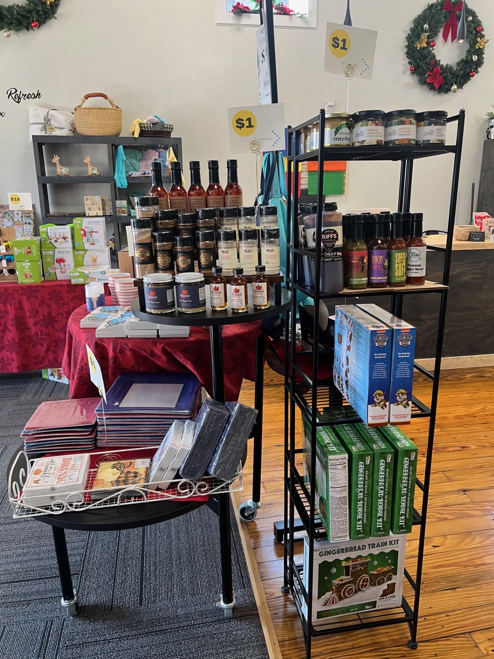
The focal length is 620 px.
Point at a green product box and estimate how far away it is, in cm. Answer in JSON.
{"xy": [330, 482], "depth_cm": 138.4}
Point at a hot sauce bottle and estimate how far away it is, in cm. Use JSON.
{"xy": [356, 255], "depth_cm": 130.9}
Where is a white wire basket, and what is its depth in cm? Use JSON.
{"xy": [113, 494], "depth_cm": 134.6}
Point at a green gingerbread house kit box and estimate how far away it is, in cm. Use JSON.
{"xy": [357, 479], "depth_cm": 139.2}
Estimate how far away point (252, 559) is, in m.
1.755
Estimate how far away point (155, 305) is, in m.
1.317
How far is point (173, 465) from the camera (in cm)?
138.5
